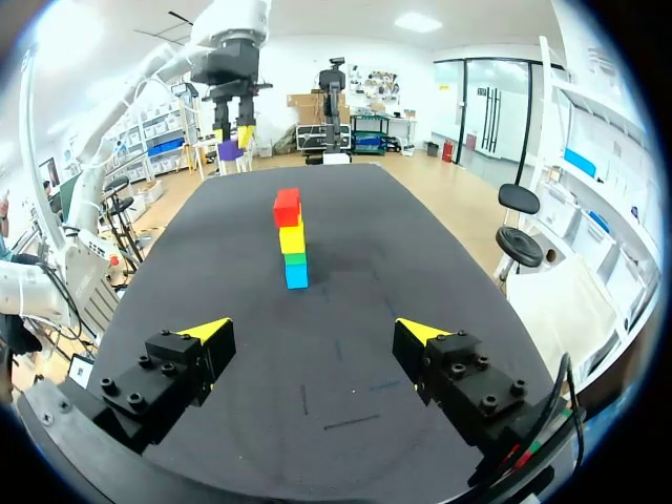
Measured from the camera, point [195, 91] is 3014mm away.
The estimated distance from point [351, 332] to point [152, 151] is 5021mm.
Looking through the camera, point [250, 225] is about 470mm away.
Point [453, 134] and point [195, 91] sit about 5414mm from each other.
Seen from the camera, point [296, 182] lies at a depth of 664mm.
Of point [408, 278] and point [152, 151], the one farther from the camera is point [152, 151].
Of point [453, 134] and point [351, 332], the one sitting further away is point [453, 134].
